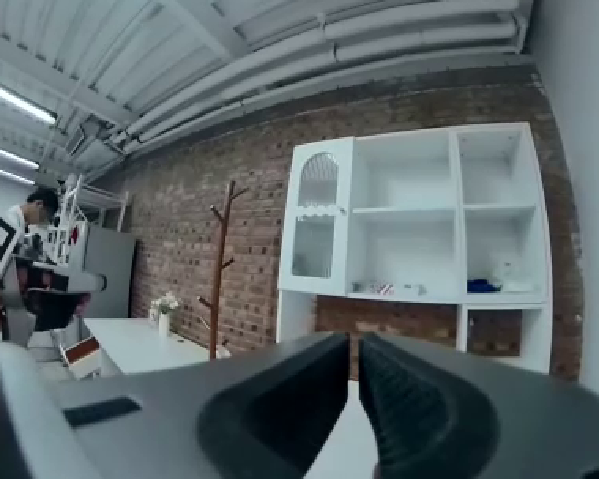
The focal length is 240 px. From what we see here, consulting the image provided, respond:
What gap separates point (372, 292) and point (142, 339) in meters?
1.67

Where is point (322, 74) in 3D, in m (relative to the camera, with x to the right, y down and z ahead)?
(0.109, -1.061, 1.330)

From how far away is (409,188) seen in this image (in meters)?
1.00

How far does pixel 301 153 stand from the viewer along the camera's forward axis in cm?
105.2

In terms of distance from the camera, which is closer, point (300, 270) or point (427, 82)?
point (300, 270)

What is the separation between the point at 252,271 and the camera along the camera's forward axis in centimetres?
152.2

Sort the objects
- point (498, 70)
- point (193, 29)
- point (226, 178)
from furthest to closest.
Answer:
point (226, 178)
point (193, 29)
point (498, 70)

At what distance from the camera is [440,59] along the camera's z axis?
41.81 inches

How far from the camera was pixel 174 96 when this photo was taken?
68.44 inches

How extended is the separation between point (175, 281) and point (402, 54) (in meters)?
2.34

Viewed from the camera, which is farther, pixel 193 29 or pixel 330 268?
pixel 193 29

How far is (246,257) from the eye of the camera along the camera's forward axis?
156.9cm

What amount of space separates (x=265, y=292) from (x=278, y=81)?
136.3 centimetres

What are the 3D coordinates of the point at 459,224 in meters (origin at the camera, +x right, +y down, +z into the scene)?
(0.525, -0.043, 0.670)

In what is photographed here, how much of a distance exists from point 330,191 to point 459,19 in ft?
4.17

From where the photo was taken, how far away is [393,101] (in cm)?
120.0

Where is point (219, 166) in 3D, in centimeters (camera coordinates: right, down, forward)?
(-67.2, -59.2, 192.2)

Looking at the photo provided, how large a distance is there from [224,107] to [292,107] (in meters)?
0.61

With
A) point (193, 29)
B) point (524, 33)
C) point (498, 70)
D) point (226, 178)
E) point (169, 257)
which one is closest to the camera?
point (524, 33)

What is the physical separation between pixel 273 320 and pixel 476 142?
4.511 ft

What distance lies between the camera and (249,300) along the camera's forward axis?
4.918 feet

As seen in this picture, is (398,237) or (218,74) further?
(218,74)

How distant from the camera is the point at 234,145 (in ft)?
6.18
